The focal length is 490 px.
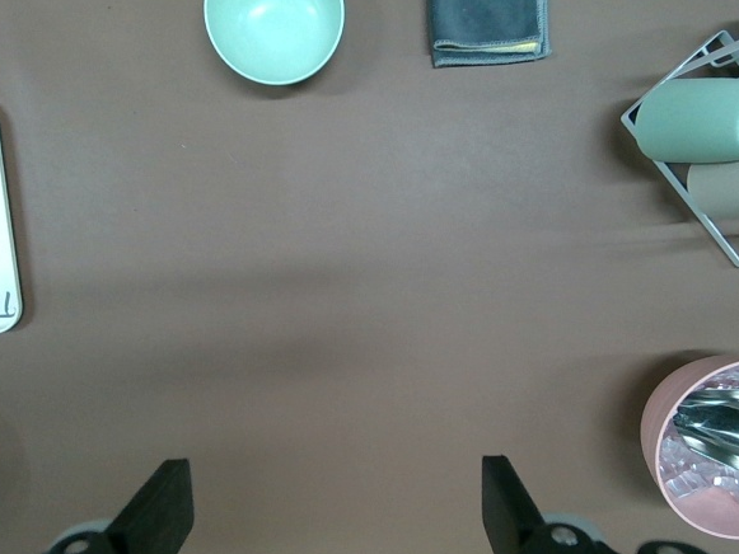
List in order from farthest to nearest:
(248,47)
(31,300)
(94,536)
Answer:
(31,300) > (248,47) > (94,536)

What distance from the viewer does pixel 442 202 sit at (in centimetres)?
55.2

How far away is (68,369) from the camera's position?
1.912ft

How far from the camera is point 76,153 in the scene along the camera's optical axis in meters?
0.55

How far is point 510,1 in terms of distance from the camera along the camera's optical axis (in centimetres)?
51.5

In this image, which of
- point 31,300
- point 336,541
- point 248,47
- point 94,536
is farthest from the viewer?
point 336,541

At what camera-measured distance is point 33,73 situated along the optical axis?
0.54 metres

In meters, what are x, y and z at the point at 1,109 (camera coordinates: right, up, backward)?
(-0.405, 0.184, -0.542)

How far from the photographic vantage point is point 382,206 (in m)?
0.55

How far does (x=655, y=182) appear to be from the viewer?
546 millimetres

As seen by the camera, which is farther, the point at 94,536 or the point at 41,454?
the point at 41,454

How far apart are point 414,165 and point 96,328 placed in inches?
16.34

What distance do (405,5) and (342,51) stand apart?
0.08 meters

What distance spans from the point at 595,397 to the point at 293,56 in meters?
0.52

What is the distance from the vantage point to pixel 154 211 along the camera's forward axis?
556mm

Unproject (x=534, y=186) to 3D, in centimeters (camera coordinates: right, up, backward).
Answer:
(18.4, 10.1, -54.9)

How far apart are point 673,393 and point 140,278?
1.959 ft

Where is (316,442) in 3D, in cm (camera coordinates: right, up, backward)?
(-6.5, -20.2, -59.4)

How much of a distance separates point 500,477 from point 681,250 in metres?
0.54

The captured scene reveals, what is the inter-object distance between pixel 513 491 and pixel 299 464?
0.52 meters

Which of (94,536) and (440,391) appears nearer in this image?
(94,536)

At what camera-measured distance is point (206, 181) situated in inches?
21.69

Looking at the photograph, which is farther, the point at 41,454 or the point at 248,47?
the point at 41,454
